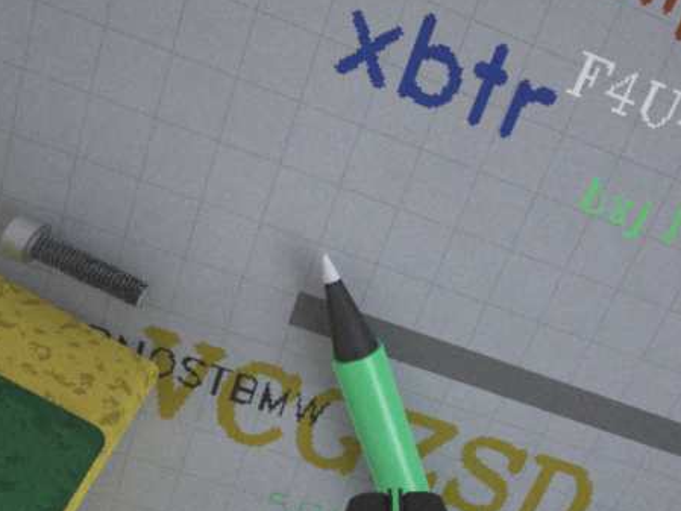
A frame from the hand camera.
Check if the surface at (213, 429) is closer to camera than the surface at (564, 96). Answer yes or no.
no

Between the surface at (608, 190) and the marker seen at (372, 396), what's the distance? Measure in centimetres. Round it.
Measured point to point, the surface at (608, 190) and the marker seen at (372, 396) are 7 cm apart.

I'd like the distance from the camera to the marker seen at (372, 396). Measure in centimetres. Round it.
From the lens, the marker seen at (372, 396) is about 12 cm away.

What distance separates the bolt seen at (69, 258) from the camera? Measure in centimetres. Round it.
Looking through the camera, the bolt seen at (69, 258) is about 12 cm away.

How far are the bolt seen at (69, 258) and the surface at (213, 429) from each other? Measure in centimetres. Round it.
From the bolt seen at (69, 258) to the surface at (213, 429) it is 5 cm.

